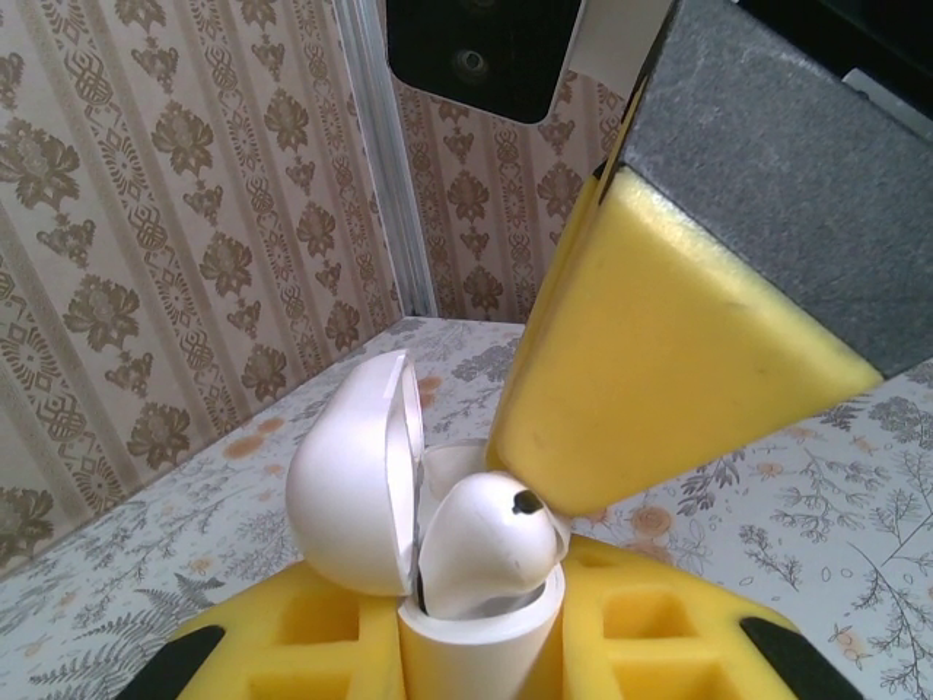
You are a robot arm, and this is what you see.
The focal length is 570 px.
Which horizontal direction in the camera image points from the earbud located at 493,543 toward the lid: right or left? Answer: Left
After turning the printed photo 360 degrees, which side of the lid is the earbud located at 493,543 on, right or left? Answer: Right
